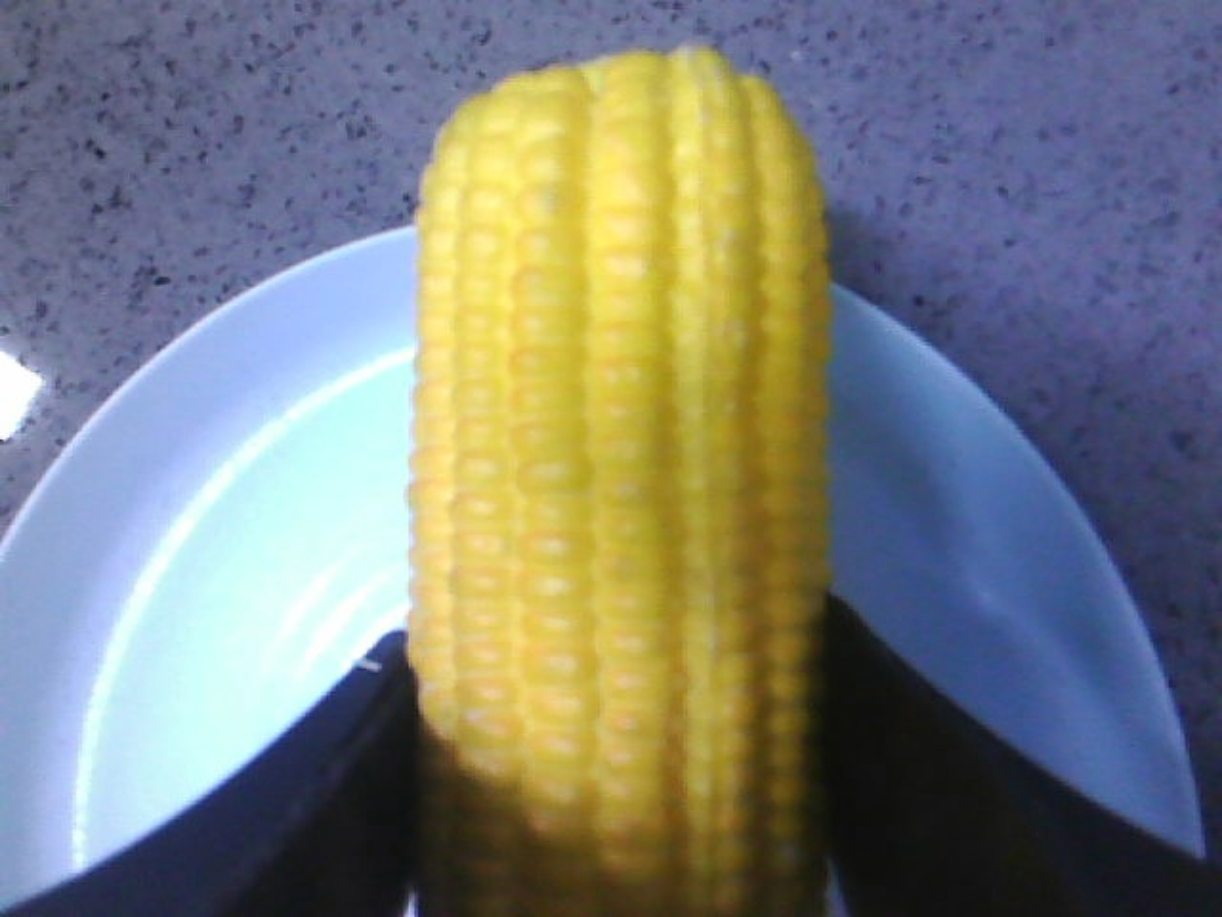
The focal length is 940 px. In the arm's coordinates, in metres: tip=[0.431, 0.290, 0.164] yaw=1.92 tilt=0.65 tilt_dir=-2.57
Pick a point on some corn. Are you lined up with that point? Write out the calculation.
Corn: pixel (617, 488)
Where the gripper would land, going straight down: (629, 694)
Offset right in the picture ≈ 0.004 m
Offset up in the picture ≈ 0.021 m
Picture right, in the arm's axes = (cos(yaw), sin(yaw)) = (cos(1.92), sin(1.92)) = (-0.342, 0.940)
Picture up, in the arm's axes = (-sin(yaw), cos(yaw)) = (-0.940, -0.342)
Move = offset right × picture right + offset up × picture up = 0.004 × (-0.342, 0.940) + 0.021 × (-0.940, -0.342) = (-0.021, -0.003) m
Target = tip + move = (0.431, 0.290) + (-0.021, -0.003) = (0.410, 0.287) m
Length of the move = √((-0.021)² + (-0.003)²) = 0.021 m
Lined up (within 0.02 m)? 0.021 ≥ 0.02, so no
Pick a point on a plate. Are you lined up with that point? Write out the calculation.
Plate: pixel (205, 558)
Where the gripper would land, going straight down: (629, 694)
Offset right in the picture ≈ -0.079 m
Offset up in the picture ≈ 0.025 m
Picture right, in the arm's axes = (cos(yaw), sin(yaw)) = (cos(1.92), sin(1.92)) = (-0.342, 0.940)
Picture up, in the arm's axes = (-sin(yaw), cos(yaw)) = (-0.940, -0.342)
Move = offset right × picture right + offset up × picture up = -0.079 × (-0.342, 0.940) + 0.025 × (-0.940, -0.342) = (0.004, -0.083) m
Target = tip + move = (0.431, 0.290) + (0.004, -0.083) = (0.435, 0.207) m
Length of the move = √(0.004² + (-0.083)²) = 0.083 m
Lined up (within 0.02 m)? 0.083 ≥ 0.02, so no
